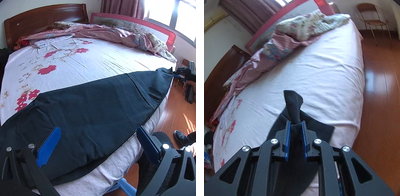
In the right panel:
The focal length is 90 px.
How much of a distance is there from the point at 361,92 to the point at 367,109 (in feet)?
1.450

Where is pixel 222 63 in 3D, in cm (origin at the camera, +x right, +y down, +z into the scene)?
(-162.7, -74.3, 128.5)

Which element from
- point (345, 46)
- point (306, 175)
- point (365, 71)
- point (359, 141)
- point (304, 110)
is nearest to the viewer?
point (306, 175)

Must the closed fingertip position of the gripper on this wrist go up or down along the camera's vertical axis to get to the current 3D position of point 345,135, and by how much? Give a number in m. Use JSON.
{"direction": "down", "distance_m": 0.039}

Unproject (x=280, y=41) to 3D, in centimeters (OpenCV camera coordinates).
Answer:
(-11.4, -31.7, 44.3)

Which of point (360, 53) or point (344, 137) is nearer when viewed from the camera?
point (344, 137)

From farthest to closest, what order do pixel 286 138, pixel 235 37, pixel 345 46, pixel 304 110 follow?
1. pixel 235 37
2. pixel 345 46
3. pixel 304 110
4. pixel 286 138

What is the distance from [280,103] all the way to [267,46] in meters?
0.382

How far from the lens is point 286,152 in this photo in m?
0.067

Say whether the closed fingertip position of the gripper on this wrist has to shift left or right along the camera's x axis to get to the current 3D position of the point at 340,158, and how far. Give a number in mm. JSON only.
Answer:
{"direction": "right", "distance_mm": 41}

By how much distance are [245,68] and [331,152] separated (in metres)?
0.963

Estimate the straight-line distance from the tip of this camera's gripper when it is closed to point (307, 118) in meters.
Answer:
0.075

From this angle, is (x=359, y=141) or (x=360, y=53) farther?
(x=359, y=141)

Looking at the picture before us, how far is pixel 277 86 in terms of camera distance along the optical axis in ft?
1.223

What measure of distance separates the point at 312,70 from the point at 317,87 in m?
0.085

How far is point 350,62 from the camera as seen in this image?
9.85 inches

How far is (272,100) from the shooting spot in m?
0.341

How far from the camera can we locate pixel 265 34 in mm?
1083

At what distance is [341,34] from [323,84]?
33.8cm

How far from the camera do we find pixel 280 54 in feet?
1.548

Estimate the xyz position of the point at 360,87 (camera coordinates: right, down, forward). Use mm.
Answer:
(174, -33, 234)

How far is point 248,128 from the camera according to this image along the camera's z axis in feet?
1.109

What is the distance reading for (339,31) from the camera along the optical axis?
378mm

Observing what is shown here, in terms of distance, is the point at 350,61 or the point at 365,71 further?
the point at 365,71

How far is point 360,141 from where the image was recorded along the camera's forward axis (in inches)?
18.02

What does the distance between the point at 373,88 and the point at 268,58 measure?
0.814 meters

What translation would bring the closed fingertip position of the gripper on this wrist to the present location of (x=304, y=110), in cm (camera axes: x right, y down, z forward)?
(1.4, -0.9, 10.6)
